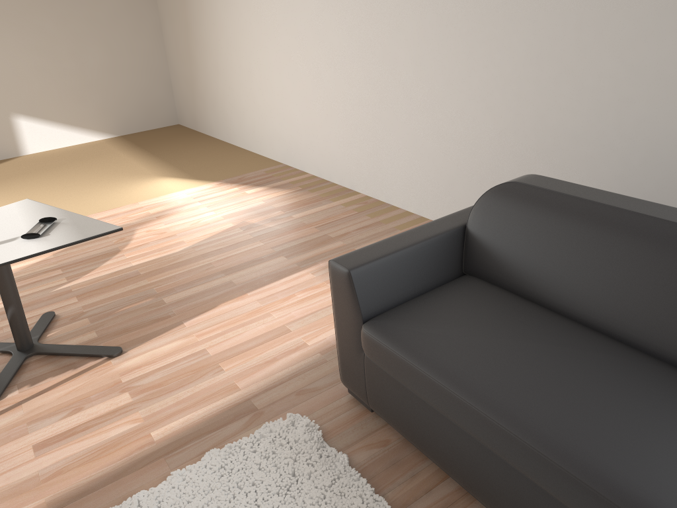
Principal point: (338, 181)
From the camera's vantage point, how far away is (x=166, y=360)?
9.47 ft

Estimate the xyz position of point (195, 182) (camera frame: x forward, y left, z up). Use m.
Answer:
(5.71, 1.40, -0.01)

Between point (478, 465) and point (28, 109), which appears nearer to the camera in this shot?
point (478, 465)

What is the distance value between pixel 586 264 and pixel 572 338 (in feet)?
0.88

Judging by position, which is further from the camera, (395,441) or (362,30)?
(362,30)

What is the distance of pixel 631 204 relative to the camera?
6.87 feet

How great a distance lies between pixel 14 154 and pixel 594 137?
7.09m

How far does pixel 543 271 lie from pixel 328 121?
126 inches

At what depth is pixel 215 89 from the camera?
7116mm

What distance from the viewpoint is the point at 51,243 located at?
2.63 m

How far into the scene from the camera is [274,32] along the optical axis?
5.56 meters

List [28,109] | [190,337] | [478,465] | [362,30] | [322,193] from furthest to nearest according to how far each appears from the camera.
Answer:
[28,109] → [322,193] → [362,30] → [190,337] → [478,465]

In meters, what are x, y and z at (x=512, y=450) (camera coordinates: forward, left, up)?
(1.63, -0.49, -0.75)

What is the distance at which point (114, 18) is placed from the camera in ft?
25.7

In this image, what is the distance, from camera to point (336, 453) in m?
2.18

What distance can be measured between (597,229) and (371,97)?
268 cm

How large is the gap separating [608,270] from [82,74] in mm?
7413

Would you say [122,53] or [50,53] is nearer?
[50,53]

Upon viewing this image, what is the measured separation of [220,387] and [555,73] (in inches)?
91.6

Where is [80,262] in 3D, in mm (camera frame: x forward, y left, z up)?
(4116, 1826, -572)

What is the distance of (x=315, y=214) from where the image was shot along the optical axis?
4606 millimetres

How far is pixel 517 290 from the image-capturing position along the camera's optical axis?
2.25 m

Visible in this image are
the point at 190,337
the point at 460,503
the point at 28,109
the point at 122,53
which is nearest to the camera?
the point at 460,503
